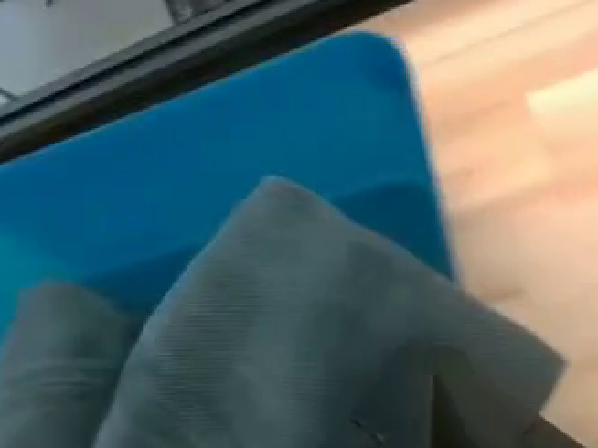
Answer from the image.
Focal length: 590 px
Of the spot at x=295, y=108 and the spot at x=35, y=143, the lower depth value goes to the spot at x=295, y=108.
The spot at x=346, y=53 appears at a camera distance of 179 millimetres.
Ranking the spot at x=306, y=152 and the spot at x=211, y=370 by depth, the farther comes out as the spot at x=306, y=152.
